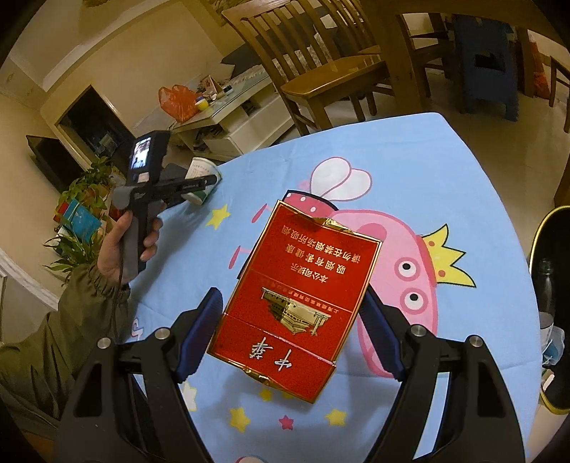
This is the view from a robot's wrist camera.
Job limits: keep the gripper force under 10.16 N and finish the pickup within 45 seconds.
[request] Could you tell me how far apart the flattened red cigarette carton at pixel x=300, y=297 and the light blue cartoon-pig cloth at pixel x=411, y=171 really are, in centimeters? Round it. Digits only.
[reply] 21
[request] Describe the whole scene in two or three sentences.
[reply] A red carton with gold Chinese lettering is between two black gripper fingers above a table covered with a light blue cartoon-pig cloth. On the left, a person's hand holds another black gripper near a whitish object on the table. Wooden chairs, potted plants and a round bin are around the table.
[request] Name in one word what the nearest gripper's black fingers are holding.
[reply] Carton
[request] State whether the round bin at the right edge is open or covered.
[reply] The bin is open, with some litter visible inside.
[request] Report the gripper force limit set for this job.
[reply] Under 10.16 N
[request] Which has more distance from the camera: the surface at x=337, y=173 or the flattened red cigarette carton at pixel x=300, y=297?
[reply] surface at x=337, y=173
